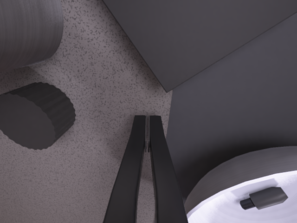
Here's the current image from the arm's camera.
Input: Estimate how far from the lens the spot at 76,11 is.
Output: 4.3in.
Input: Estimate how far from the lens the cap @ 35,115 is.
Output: 4.8in.
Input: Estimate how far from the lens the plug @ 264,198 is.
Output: 6.0in.
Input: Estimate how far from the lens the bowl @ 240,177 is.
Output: 3.6in.
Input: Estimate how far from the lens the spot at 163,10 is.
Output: 3.1in.
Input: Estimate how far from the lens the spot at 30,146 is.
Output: 5.5in.
